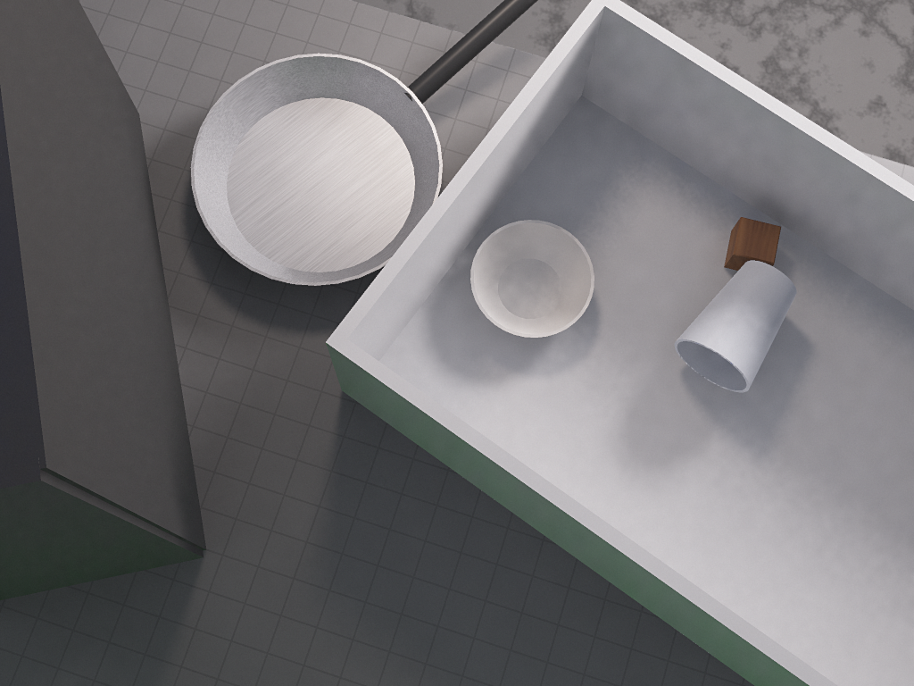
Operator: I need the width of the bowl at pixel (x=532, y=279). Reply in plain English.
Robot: Maybe 0.116 m.
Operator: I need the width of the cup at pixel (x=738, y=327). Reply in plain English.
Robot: Maybe 0.067 m.
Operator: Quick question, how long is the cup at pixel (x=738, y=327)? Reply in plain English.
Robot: About 0.121 m.
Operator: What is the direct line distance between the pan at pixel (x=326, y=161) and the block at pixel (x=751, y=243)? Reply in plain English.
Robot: The distance is about 0.422 m.
